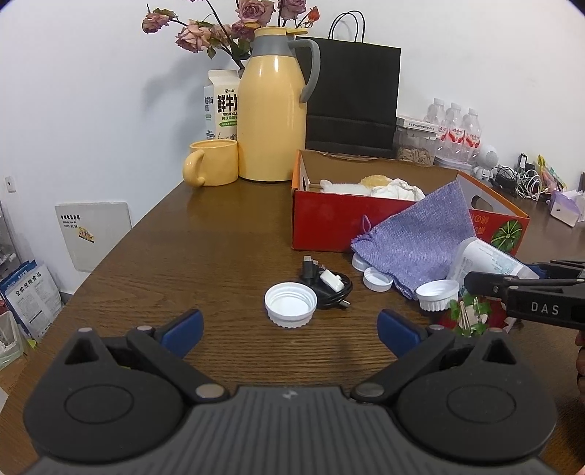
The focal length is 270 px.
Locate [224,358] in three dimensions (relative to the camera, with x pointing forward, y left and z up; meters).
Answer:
(0.180, 0.048, -0.082)

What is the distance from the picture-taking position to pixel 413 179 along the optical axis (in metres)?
0.476

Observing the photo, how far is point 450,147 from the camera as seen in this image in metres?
0.653

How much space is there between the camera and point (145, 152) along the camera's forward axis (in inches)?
29.09

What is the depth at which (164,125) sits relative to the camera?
2.292 feet

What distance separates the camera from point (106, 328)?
18.9 cm

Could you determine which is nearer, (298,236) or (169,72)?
(298,236)

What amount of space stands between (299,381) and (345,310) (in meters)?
0.081

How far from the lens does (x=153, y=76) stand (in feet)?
2.037

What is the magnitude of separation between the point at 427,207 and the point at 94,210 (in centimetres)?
105.2

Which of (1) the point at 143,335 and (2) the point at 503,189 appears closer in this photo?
(1) the point at 143,335

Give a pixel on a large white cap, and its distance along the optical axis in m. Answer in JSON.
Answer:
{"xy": [291, 305], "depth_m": 0.208}

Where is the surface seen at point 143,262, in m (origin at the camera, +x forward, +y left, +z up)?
(0.276, 0.166, -0.020)

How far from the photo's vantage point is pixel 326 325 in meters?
0.213

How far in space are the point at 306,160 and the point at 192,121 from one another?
1.428 ft

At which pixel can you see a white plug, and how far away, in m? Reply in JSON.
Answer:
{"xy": [331, 283], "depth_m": 0.225}

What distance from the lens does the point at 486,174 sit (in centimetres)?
68.3

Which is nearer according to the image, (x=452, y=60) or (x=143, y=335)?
(x=143, y=335)

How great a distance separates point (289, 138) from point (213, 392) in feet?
1.600
